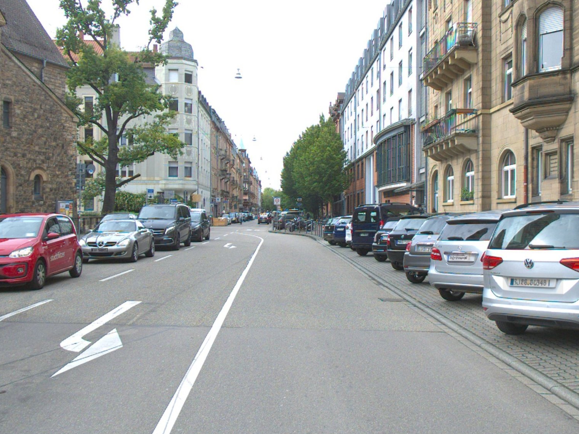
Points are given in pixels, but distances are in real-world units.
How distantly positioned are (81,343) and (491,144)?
22617mm

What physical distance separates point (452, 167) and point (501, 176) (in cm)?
533

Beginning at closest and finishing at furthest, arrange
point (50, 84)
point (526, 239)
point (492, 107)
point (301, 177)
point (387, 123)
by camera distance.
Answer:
point (526, 239), point (492, 107), point (50, 84), point (387, 123), point (301, 177)

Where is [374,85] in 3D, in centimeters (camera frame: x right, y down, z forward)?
(826, -1207, 5965)

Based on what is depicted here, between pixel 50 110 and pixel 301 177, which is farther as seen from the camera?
pixel 301 177

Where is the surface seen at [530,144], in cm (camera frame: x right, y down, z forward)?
(875, -250, 2220)

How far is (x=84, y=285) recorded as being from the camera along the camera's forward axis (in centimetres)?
1319

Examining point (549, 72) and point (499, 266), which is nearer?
point (499, 266)

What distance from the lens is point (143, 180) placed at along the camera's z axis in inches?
2895

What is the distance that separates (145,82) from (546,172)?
4945 cm

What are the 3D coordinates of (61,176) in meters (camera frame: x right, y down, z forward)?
(-13.73, -2.35, 37.58)

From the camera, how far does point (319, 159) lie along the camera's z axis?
66.6 metres

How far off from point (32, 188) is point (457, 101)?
23809 mm

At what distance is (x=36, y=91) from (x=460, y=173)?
79.0ft

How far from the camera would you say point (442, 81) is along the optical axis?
106ft

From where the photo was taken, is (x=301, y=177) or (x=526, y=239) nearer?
(x=526, y=239)

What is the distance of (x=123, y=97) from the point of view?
56799mm

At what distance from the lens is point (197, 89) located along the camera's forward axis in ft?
249

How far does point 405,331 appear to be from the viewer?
8.56m

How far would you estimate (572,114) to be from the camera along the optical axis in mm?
19158

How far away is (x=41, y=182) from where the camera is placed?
120ft

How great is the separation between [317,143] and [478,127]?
136 ft

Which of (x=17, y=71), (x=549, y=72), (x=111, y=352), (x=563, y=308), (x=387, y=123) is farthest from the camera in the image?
(x=387, y=123)
